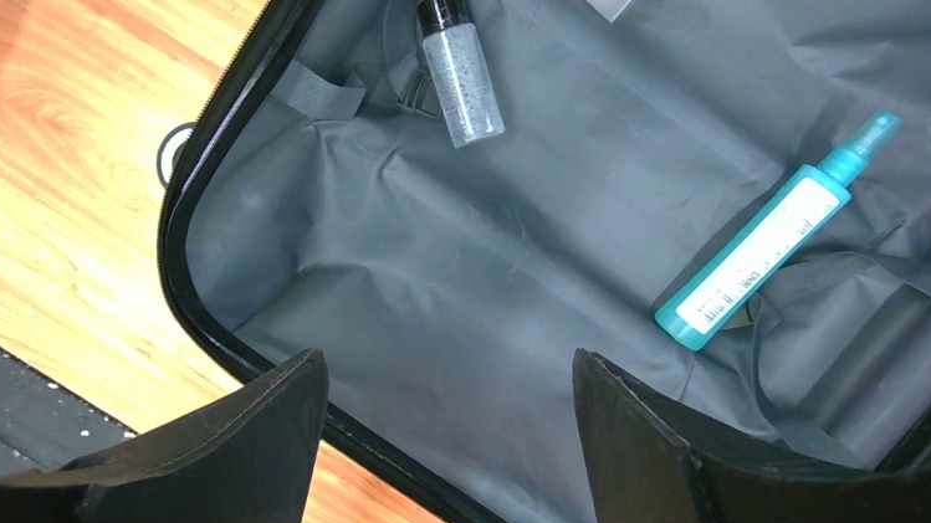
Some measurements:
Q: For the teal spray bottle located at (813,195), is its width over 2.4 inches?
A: nope
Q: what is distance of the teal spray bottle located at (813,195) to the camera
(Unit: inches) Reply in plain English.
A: Roughly 12.4 inches.
